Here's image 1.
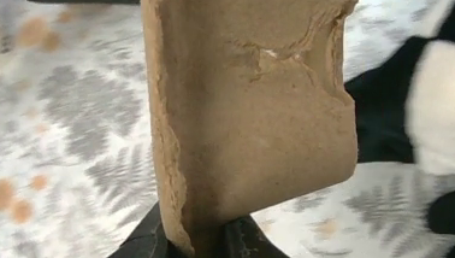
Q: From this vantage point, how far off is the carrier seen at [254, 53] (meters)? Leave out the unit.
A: 0.100
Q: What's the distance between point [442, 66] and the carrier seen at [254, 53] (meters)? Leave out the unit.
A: 0.274
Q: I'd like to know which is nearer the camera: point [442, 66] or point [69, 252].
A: point [442, 66]
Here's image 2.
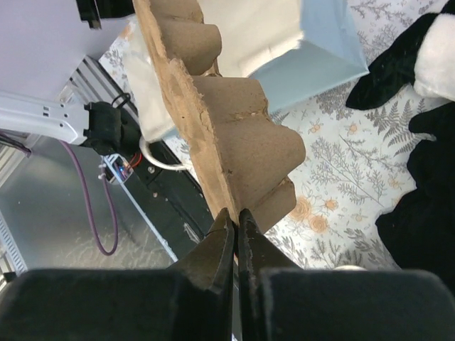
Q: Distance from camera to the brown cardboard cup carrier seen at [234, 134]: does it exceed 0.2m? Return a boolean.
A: false
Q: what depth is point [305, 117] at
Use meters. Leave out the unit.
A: 0.547
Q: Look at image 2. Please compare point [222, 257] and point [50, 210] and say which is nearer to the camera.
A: point [222, 257]
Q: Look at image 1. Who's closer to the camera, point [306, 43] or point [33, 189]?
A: point [306, 43]
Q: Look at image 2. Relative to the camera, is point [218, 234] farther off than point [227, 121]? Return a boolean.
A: false
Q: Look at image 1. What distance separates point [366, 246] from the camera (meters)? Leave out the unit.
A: 0.459
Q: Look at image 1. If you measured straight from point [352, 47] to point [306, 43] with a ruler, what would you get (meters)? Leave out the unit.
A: 0.443
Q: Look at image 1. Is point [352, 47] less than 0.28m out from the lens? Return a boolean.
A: false
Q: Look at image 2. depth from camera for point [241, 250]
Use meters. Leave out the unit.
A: 0.093
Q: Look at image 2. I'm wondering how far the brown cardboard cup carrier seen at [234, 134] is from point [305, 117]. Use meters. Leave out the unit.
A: 0.433
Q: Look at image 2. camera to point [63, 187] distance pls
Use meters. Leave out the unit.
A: 0.761
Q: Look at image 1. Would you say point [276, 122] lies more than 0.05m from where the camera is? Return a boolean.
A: true
